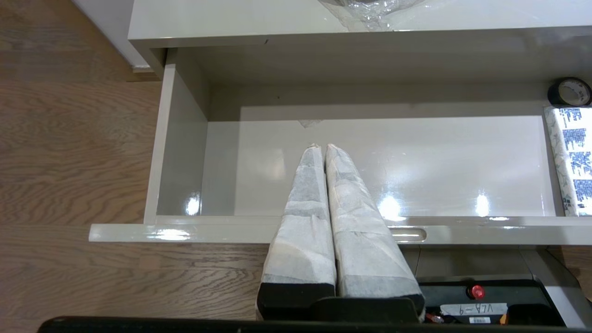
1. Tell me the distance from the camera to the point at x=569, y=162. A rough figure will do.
Roughly 0.49 metres from the viewpoint.
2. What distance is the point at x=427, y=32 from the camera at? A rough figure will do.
About 0.36 metres.
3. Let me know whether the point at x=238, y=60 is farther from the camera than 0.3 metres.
yes
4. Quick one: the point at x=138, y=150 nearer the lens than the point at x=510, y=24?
no
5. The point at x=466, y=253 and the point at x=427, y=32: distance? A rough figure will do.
It comes to 0.47 metres.
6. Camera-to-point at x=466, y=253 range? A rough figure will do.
Estimated at 0.62 metres.
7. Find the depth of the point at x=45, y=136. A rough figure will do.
Close to 1.07 metres.
